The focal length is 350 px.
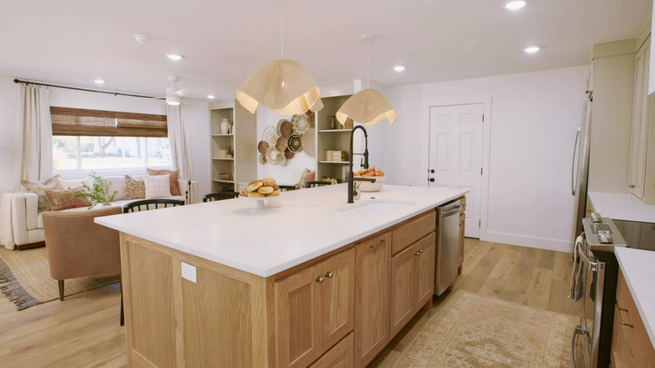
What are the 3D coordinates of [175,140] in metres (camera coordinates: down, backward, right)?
(-0.89, -7.12, -3.10)

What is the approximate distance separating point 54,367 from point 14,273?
2.30 metres

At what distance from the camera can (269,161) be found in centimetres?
693

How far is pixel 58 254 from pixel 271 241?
98.5 inches

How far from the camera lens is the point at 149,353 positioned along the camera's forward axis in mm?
1883

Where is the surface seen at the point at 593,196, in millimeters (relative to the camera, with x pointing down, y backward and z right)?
(111, -3172, 2424)

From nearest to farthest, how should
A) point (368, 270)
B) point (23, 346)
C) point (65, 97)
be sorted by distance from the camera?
point (368, 270) → point (23, 346) → point (65, 97)

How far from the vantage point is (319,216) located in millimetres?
2137

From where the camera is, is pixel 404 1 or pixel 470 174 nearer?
pixel 404 1

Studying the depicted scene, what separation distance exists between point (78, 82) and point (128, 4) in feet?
12.6

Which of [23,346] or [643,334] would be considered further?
[23,346]

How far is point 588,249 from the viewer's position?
1743 millimetres

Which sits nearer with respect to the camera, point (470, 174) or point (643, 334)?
point (643, 334)

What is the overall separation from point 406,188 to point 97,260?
9.98 feet

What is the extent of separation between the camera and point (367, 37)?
321 centimetres

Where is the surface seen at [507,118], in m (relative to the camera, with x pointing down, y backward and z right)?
(-0.91, -4.79, 2.48)

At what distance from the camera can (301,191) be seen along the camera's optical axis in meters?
3.33

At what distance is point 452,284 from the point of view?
341cm

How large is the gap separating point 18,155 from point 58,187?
745 mm

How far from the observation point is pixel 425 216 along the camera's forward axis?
2598mm

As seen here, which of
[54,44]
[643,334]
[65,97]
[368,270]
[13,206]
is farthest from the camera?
[65,97]

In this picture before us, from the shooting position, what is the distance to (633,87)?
10.5ft

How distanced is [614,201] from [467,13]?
1.95m
